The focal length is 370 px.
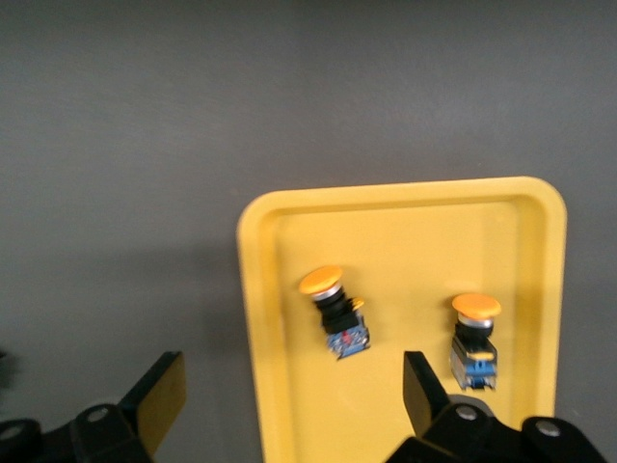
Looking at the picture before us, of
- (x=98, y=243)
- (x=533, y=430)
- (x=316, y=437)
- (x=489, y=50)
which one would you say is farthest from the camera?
(x=316, y=437)

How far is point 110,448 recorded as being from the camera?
85mm

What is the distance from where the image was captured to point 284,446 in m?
0.367

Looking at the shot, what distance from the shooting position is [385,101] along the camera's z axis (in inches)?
12.29

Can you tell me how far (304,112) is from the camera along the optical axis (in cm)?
31.8

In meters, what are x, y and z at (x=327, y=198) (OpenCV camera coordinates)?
(0.013, -0.028, 0.306)

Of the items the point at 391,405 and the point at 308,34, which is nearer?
the point at 308,34

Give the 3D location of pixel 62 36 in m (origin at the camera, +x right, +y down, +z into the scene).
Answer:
(-0.213, -0.169, 0.317)

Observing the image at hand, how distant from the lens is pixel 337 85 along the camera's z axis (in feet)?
1.023

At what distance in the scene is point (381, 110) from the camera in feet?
1.030

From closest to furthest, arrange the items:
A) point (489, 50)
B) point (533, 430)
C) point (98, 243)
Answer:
point (533, 430) < point (489, 50) < point (98, 243)

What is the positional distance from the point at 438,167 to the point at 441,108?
49 millimetres

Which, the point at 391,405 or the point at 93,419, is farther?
the point at 391,405

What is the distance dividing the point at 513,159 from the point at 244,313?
0.913 ft

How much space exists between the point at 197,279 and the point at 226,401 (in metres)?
0.134

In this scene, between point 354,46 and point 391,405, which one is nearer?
point 354,46

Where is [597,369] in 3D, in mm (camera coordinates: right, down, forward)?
(272, 130, 351)

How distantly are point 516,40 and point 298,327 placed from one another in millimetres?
308

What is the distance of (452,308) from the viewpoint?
0.345m

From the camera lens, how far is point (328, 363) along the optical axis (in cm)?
36.3

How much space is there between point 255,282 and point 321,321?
0.067 metres

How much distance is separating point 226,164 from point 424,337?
24.4cm

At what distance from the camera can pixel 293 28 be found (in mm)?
305
